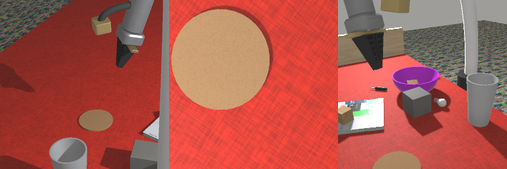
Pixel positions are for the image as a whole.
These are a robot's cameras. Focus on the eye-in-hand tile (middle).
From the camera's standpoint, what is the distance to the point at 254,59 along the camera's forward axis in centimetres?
27.4

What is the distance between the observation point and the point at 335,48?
0.992 ft

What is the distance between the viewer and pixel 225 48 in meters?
0.265

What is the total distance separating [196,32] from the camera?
0.842ft

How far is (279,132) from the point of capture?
28.7 centimetres

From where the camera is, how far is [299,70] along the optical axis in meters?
0.292

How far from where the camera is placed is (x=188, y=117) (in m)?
0.260

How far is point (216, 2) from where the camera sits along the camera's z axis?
26.6 centimetres

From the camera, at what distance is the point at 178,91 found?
257 mm
